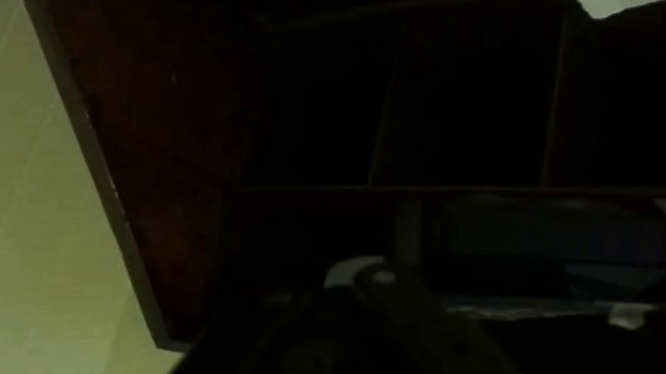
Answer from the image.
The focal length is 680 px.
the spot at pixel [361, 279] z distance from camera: 12.6 centimetres.
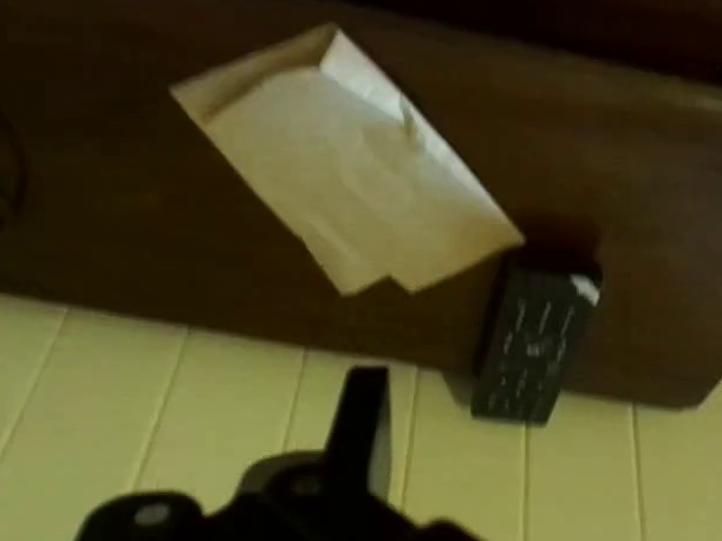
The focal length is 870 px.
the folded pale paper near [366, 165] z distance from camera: 47.1 centimetres.
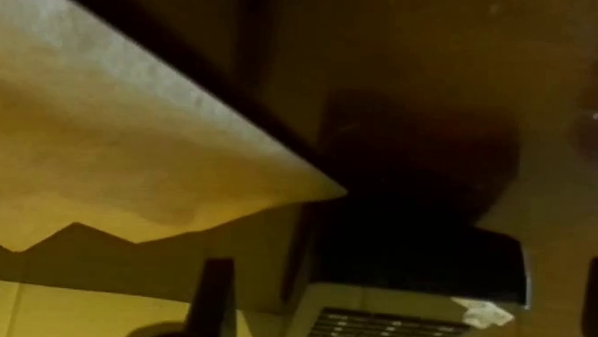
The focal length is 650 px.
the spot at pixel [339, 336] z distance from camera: 20.2 centimetres.
